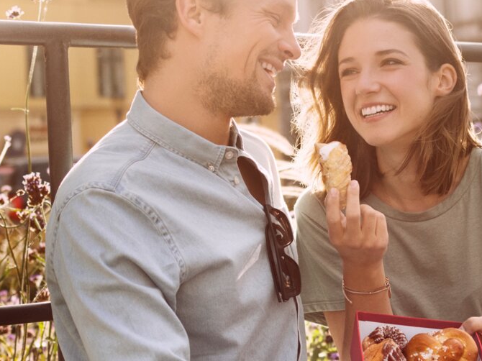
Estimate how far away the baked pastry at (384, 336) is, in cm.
192.5
